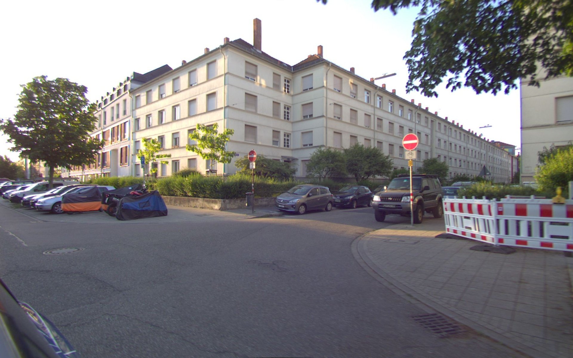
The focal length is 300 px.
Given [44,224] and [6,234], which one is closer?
[6,234]

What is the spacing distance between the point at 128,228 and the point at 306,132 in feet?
80.8

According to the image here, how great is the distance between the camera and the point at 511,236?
629 centimetres

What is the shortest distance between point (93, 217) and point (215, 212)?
562 centimetres

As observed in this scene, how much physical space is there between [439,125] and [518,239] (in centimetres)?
5809

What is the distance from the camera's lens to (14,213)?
57.5ft

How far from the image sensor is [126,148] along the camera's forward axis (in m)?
43.1

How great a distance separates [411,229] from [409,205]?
174cm

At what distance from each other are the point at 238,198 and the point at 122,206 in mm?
5985

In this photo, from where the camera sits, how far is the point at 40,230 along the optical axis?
9.99 m

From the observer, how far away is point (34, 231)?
9660 millimetres

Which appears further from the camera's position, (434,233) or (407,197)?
(407,197)

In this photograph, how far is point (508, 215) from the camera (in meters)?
6.38

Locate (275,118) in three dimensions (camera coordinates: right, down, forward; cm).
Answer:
(-72, -617, 3182)

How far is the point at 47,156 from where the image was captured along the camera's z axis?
20.8m

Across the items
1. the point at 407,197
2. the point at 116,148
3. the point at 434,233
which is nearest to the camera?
the point at 434,233

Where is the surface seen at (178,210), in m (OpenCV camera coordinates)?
(-5.78, 1.78, 16.61)

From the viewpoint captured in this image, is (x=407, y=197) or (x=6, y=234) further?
(x=407, y=197)

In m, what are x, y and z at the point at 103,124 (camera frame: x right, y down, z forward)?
(-30.70, -8.96, 51.27)

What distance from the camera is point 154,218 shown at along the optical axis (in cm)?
1330

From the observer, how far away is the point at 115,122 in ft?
152

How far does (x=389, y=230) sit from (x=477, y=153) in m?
82.9

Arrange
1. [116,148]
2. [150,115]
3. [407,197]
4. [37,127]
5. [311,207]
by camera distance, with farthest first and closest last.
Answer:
[116,148], [150,115], [37,127], [311,207], [407,197]
